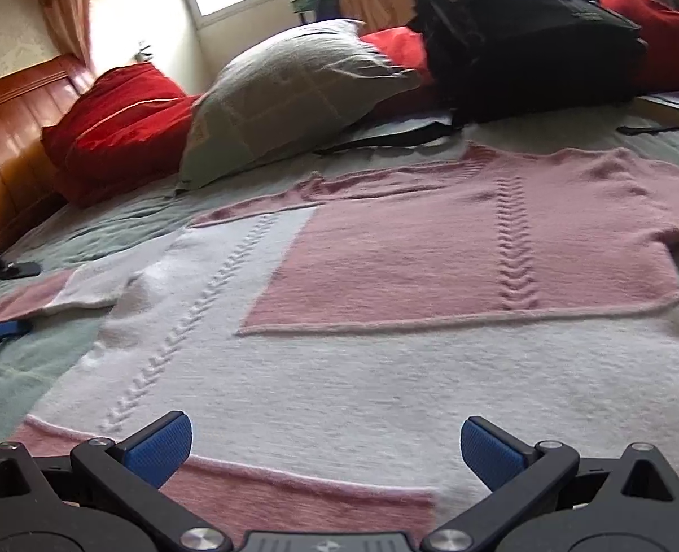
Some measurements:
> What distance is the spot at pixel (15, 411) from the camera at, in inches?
10.5
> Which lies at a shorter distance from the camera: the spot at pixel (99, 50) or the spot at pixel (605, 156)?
spot at pixel (605, 156)
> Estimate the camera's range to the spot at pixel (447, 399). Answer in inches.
7.2
